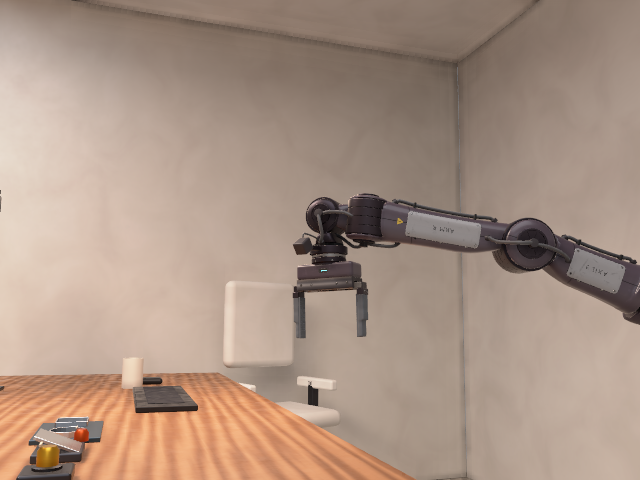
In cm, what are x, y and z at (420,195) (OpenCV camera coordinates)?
(72.0, -31.9, 426.4)

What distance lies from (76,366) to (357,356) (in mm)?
1735

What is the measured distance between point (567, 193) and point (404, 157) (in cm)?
127.6

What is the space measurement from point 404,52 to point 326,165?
3.499ft

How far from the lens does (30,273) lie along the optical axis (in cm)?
340.9

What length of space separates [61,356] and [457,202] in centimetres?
282.0

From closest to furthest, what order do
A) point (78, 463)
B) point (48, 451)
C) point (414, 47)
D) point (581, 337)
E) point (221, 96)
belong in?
1. point (48, 451)
2. point (78, 463)
3. point (581, 337)
4. point (221, 96)
5. point (414, 47)

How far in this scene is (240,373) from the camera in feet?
12.160

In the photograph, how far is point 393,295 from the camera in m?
4.098

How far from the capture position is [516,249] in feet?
3.355

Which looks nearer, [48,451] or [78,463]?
[48,451]

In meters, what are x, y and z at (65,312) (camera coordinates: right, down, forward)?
(-1.471, 0.419, 3.440)

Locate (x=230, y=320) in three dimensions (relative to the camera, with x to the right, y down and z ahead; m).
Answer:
(-0.508, 0.457, 3.380)

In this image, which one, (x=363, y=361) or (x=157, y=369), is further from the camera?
(x=363, y=361)

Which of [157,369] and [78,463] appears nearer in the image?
[78,463]

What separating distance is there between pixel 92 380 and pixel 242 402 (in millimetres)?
1138

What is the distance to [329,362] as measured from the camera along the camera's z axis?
389.4 cm

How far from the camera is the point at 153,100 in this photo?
3756 mm

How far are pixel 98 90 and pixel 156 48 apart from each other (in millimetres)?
463

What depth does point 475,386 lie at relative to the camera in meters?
4.053

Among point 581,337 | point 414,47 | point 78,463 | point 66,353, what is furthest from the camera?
point 414,47

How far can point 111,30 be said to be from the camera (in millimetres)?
3730

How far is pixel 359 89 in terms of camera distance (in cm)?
422.1
